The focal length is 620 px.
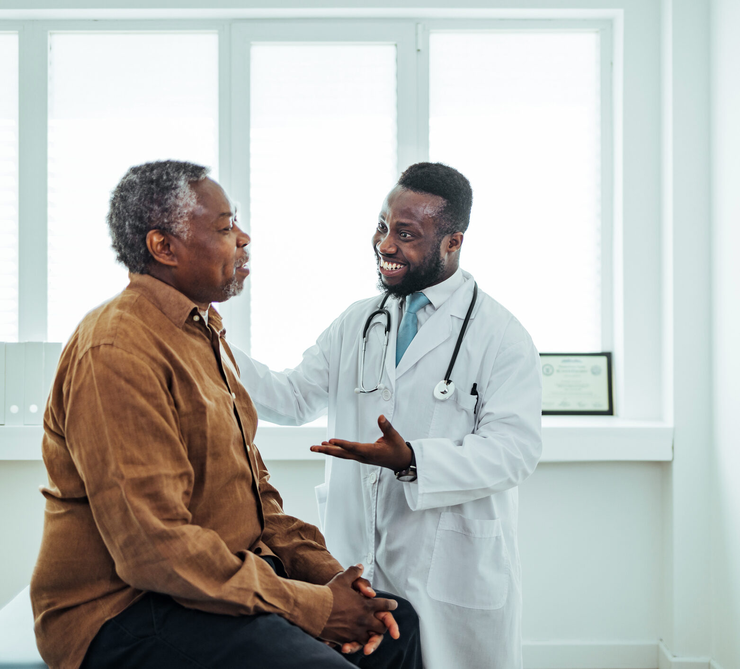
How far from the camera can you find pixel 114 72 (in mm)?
2635

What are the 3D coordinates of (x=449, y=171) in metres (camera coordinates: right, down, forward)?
(0.23, -0.47, 1.78)

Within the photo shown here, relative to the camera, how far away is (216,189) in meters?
1.28

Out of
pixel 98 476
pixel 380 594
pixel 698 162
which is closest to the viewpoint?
pixel 98 476

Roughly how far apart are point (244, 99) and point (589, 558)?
236 cm

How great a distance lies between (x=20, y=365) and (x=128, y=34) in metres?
1.44

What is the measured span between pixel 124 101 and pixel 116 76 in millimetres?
107

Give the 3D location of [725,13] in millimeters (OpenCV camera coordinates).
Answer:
(1287, -1166, 2254)

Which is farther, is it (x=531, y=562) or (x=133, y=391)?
(x=531, y=562)

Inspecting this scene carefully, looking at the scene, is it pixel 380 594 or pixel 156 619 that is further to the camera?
pixel 380 594

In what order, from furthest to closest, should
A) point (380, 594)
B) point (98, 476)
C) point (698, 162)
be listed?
point (698, 162), point (380, 594), point (98, 476)

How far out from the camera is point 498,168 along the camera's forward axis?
2.69m

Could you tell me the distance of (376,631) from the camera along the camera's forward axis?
1.23 metres

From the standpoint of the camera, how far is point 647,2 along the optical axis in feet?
8.24

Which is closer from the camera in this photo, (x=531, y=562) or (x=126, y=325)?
(x=126, y=325)

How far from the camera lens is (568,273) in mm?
2707

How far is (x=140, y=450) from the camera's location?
1006 mm

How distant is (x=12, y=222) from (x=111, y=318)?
6.33 feet

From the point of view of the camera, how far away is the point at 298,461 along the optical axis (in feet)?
8.08

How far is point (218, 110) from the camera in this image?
2.62 meters

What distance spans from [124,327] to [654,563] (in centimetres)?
232

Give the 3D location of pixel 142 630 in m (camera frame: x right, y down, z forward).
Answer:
(-0.39, 0.51, 1.06)

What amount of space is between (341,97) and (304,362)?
1.31 m
